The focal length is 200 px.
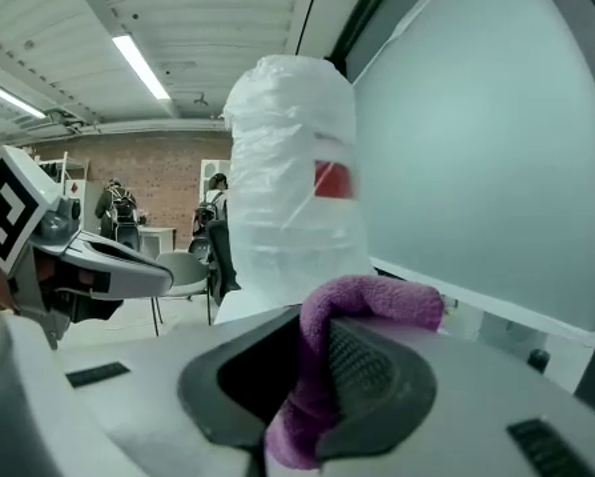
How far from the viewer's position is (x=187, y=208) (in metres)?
3.22

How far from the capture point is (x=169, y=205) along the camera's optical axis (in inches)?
124.48

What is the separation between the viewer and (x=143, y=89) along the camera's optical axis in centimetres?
203.1

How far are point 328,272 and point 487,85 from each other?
68.7 cm

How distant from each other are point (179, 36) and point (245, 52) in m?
0.76

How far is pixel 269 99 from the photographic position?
0.26 m

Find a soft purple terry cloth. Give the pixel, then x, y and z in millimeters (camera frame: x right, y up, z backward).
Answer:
[356, 308], at (28, -34, -94)

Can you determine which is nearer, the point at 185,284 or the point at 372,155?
the point at 372,155

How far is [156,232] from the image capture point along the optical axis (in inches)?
116.30

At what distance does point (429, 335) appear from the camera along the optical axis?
69 mm

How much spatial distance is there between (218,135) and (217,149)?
0.27m

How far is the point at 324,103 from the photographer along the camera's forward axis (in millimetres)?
265

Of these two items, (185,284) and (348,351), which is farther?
(185,284)

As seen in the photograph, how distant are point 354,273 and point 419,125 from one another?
72.3cm

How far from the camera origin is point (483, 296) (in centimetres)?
45.1

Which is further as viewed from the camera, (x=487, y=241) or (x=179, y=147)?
(x=179, y=147)

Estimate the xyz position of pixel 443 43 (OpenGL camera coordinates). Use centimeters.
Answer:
(53.1, 69.7, -41.4)

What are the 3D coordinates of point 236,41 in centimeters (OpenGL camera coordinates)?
(-71.6, 204.9, -151.9)
